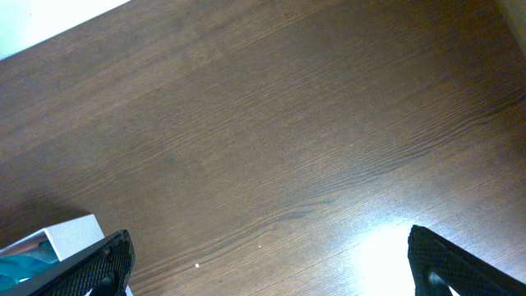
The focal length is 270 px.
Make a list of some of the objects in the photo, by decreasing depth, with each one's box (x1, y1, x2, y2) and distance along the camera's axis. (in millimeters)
1. white box: [0, 215, 104, 261]; 334 mm
2. teal plastic item: [0, 240, 59, 291]; 302 mm

